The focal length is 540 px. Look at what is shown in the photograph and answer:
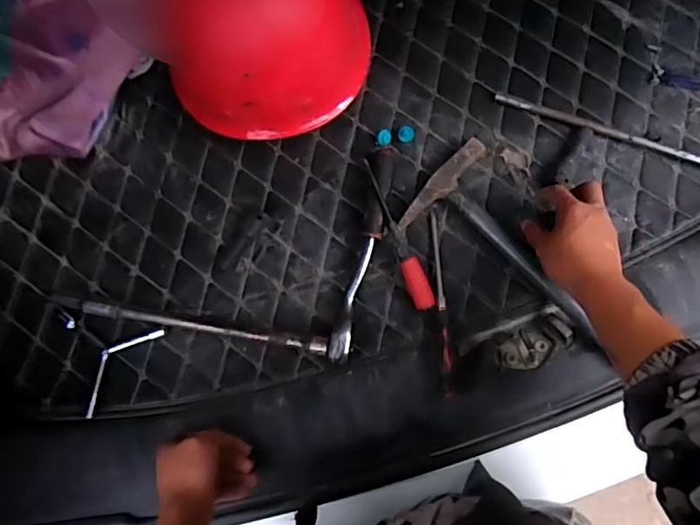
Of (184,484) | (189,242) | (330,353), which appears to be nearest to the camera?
(184,484)

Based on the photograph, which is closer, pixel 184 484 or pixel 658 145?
pixel 184 484

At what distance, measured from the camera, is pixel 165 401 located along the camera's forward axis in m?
0.597

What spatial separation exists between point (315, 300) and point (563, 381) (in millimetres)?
288

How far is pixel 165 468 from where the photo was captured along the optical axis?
524 mm

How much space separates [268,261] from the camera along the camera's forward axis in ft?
2.031

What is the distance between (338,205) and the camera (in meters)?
0.620

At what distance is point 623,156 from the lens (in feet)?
1.949

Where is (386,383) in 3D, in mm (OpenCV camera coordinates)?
(40, 130, 574)

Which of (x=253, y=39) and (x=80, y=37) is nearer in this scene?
(x=253, y=39)

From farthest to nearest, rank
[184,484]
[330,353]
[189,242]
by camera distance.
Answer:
[189,242], [330,353], [184,484]

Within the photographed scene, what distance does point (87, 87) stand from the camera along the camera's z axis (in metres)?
0.592

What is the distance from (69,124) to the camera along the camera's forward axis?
0.608 metres

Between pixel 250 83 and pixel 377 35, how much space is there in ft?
0.661

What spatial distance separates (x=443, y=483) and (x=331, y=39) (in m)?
0.481

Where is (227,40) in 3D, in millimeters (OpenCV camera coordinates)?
(-113, -205, 505)

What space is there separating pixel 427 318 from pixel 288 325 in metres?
0.155

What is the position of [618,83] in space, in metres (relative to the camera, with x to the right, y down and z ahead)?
(0.316, -0.211, 0.609)

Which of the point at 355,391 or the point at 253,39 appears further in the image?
the point at 355,391

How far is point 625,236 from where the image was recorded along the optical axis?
1.891 feet

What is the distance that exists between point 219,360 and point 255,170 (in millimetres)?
221

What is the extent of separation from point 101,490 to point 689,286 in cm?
65.8

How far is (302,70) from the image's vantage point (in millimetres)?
545
